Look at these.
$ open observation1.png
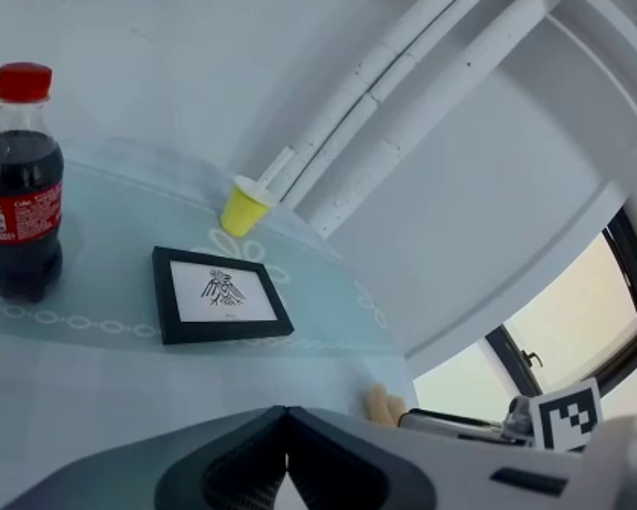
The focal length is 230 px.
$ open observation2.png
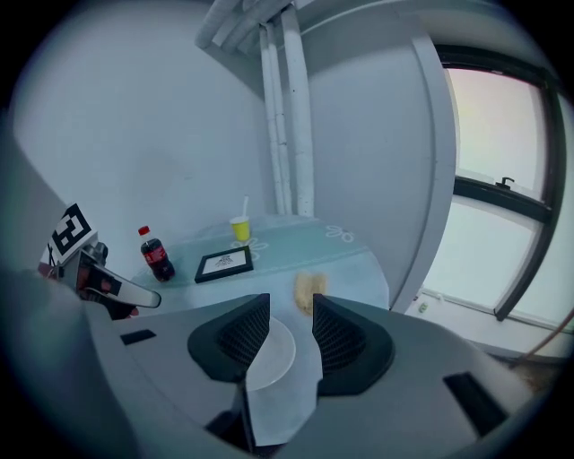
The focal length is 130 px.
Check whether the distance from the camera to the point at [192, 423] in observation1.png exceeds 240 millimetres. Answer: no
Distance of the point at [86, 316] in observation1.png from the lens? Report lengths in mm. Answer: 120
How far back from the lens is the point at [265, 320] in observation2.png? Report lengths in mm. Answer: 96
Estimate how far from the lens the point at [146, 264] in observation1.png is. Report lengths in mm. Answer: 199
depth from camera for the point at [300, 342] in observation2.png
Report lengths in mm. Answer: 167
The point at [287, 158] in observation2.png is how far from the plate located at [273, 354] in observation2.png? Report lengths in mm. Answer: 745
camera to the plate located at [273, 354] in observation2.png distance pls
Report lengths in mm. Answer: 146
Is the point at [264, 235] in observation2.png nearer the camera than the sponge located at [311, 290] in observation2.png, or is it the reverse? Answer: sponge located at [311, 290] in observation2.png
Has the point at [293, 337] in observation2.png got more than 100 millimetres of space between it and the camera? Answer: yes
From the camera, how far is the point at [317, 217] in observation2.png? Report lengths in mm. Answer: 858
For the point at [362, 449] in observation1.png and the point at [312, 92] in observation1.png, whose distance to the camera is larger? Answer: point at [312, 92] in observation1.png
